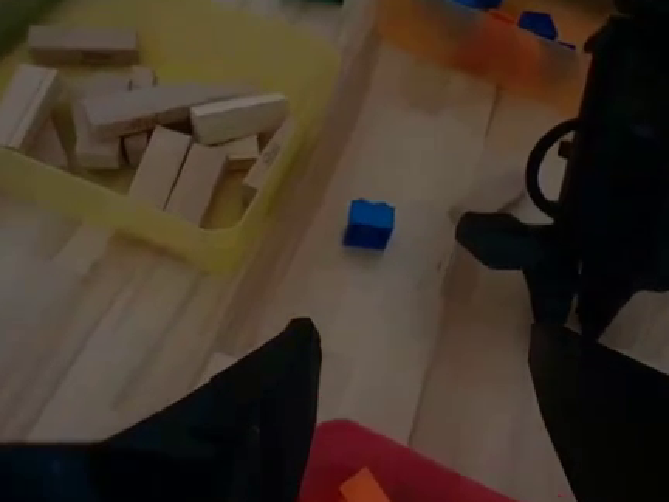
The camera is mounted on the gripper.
Would the small blue brick near (372, 216) make it through a 2 inches-wide passage?
Answer: Yes.
What's the depth of the small blue brick near (372, 216) in this frame?
Answer: ~13.8 inches.
